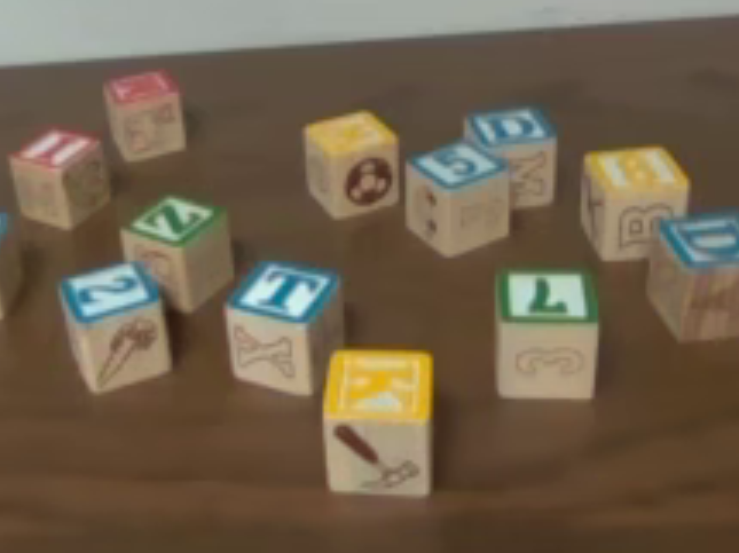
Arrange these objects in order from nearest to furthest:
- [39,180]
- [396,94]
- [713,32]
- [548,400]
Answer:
[548,400], [39,180], [396,94], [713,32]

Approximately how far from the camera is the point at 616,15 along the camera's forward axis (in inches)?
24.02

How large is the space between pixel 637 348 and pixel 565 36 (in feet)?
0.851

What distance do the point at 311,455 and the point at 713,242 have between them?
0.150m

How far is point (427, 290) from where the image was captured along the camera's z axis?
1.375 feet

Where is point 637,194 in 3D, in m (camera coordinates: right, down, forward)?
(0.093, -0.030, 0.415)

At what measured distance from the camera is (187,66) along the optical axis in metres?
0.592

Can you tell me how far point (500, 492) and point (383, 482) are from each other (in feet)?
0.111

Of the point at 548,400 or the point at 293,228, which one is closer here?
the point at 548,400

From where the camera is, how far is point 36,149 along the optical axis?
0.458m

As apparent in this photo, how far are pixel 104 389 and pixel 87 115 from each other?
220 millimetres

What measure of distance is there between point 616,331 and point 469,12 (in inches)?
10.53

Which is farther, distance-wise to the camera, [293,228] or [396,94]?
[396,94]

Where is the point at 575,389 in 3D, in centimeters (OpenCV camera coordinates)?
(6.3, 3.5, 36.6)

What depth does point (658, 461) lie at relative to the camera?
0.344 meters

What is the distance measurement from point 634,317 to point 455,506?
0.360 feet

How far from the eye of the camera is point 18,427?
0.361 m

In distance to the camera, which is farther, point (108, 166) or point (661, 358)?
point (108, 166)

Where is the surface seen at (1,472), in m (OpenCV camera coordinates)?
(-0.117, 0.062, 0.345)

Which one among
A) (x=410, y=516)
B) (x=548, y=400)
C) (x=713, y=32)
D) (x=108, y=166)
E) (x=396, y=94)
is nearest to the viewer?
(x=410, y=516)

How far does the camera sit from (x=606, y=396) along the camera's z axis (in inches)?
14.51

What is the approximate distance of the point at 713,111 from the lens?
0.521 metres

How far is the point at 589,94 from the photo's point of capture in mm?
544
